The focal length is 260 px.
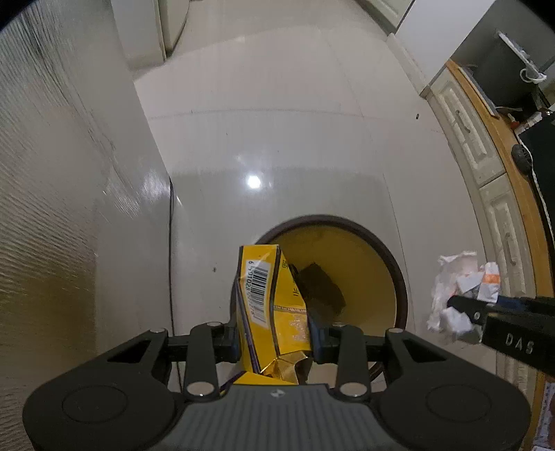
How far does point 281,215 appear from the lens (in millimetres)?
629

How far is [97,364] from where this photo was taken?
0.203ft

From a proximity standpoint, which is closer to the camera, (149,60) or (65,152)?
(65,152)

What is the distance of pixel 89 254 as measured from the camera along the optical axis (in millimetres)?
180

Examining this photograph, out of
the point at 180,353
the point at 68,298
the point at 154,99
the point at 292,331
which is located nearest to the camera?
the point at 180,353

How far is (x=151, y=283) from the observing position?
1.283 feet

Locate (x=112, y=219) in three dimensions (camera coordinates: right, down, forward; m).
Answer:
(-0.173, -0.036, 0.231)

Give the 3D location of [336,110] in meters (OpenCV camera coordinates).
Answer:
(0.197, -0.473, 0.746)

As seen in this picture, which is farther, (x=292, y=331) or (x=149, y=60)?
(x=149, y=60)

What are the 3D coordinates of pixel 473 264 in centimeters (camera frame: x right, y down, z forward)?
(16.3, 0.9, 16.9)

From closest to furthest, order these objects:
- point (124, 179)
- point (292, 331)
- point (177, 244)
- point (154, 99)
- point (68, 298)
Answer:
1. point (292, 331)
2. point (68, 298)
3. point (124, 179)
4. point (177, 244)
5. point (154, 99)

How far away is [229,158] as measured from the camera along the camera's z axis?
2.103 feet

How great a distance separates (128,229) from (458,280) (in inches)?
13.86

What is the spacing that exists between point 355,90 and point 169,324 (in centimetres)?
96.7

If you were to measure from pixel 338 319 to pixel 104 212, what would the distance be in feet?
1.605

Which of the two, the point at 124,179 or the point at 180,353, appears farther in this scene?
the point at 124,179

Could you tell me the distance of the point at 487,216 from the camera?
696mm

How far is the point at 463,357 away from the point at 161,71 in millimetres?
1416

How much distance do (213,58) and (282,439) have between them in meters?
1.052

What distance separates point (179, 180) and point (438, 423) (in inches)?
26.45

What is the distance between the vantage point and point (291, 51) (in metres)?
0.799

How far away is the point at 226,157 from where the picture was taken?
641 millimetres

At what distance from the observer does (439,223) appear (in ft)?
2.346
